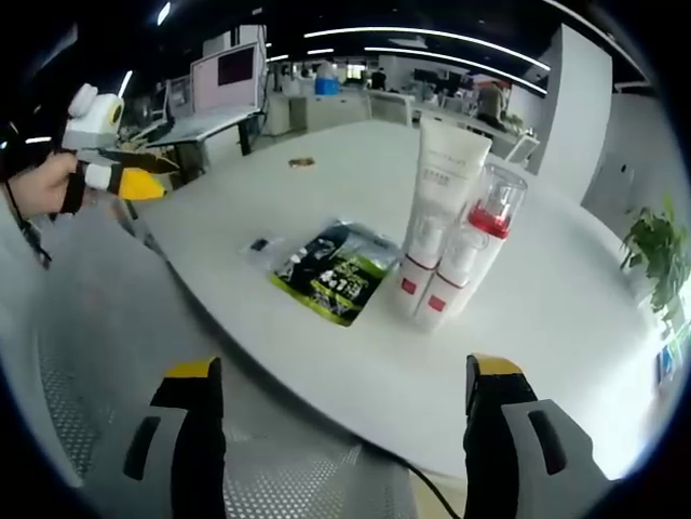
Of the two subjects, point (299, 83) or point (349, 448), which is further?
point (299, 83)

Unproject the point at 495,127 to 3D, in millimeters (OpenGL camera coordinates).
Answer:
(1954, 1703, -2065)

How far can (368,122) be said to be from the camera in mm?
1007

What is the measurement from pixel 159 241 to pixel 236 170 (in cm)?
30.0

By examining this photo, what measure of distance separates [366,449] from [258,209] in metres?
0.391

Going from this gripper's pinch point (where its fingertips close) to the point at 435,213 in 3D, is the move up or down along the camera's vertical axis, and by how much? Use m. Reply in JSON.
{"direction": "up", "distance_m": 0.094}

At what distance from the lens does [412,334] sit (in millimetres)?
224

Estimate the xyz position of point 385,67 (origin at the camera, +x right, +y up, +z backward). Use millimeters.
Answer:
(933, 4070, -3495)

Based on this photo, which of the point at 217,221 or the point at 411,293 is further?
the point at 217,221

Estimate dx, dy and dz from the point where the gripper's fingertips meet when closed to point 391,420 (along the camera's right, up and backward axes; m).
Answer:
(0.032, -0.083, -0.034)

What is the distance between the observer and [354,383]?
188mm

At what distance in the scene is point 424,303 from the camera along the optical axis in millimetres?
198

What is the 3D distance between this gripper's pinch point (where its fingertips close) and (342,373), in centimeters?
8.3

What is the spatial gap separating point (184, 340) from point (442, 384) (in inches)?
11.19

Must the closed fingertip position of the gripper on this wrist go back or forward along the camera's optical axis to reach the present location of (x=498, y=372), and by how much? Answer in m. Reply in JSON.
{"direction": "back", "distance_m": 0.054}

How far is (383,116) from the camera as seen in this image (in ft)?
5.943

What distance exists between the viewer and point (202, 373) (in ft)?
0.258

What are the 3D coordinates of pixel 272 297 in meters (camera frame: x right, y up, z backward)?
(-0.080, -0.043, -0.254)

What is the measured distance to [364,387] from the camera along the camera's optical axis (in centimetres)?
18.4

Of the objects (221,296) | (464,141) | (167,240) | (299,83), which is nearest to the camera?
(464,141)

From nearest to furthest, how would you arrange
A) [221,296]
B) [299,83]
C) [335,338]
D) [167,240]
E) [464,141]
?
[464,141], [335,338], [221,296], [167,240], [299,83]

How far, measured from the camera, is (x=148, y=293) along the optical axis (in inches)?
9.46

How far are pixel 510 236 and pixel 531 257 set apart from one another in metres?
0.065

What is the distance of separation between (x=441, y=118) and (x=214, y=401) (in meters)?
2.653

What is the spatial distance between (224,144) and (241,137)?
1.324m

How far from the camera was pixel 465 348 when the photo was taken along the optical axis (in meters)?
0.209

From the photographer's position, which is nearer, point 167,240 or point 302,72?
point 167,240
